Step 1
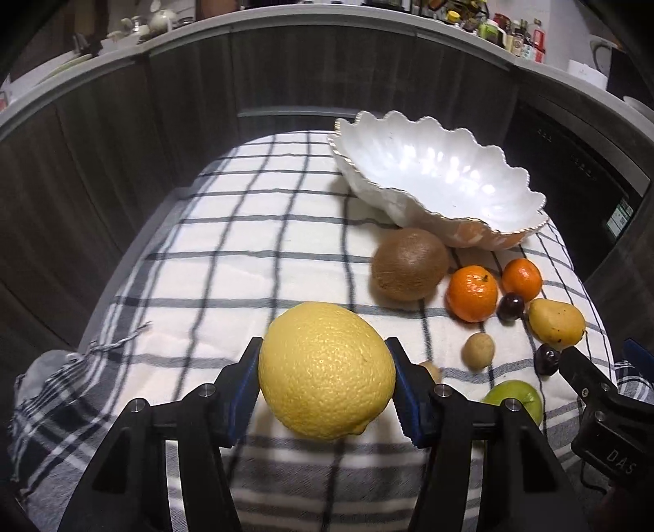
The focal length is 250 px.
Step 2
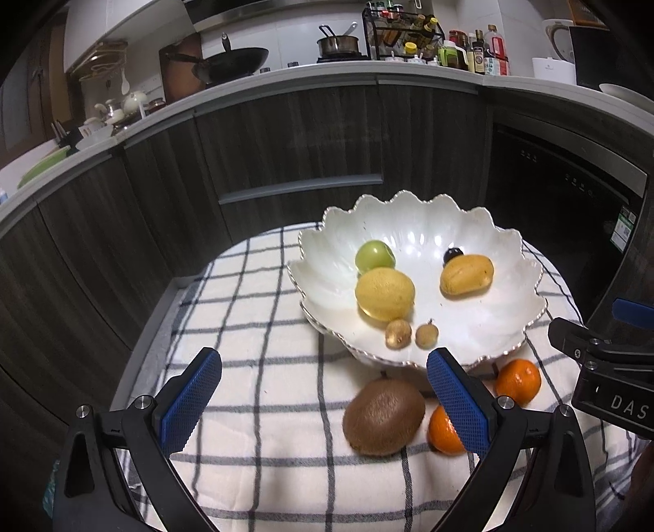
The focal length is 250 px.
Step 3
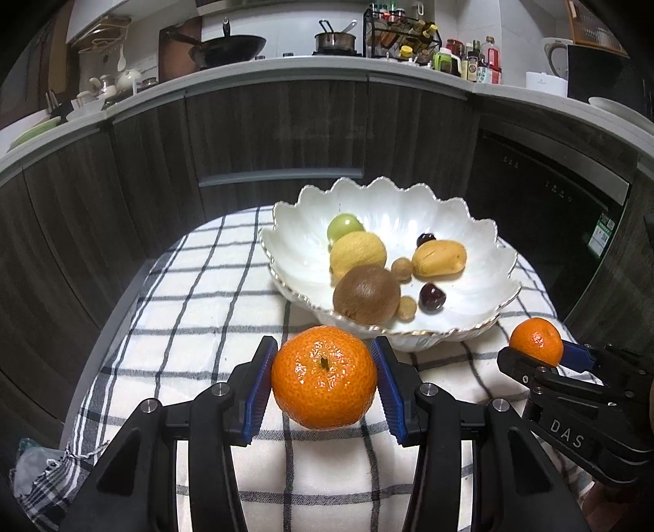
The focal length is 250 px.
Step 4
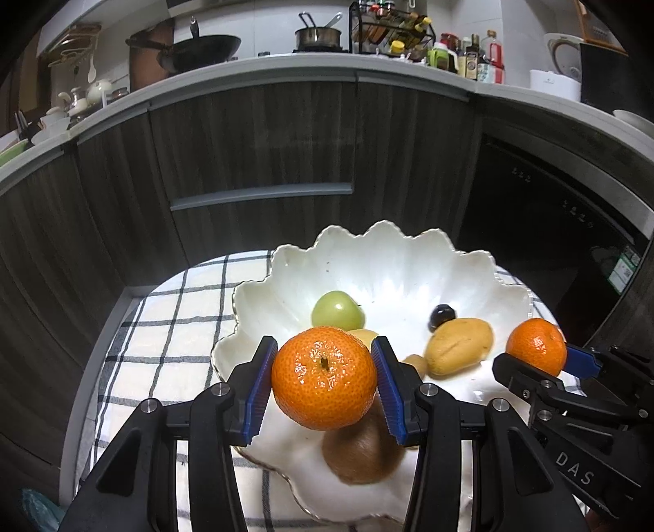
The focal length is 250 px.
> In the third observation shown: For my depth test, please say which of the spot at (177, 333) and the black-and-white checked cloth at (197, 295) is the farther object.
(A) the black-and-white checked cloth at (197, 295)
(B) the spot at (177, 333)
A
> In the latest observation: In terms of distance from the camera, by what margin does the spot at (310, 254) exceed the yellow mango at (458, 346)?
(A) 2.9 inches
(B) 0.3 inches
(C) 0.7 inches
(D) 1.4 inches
A
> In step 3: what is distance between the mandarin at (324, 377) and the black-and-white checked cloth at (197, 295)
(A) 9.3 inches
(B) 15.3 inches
A
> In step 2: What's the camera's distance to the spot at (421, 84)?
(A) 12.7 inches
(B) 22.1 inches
B
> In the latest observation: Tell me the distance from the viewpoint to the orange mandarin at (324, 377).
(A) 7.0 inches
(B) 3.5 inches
B
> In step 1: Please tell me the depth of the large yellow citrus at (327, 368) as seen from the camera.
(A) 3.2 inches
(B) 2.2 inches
A
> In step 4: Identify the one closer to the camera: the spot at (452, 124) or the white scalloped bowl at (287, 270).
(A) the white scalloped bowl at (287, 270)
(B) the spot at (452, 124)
A
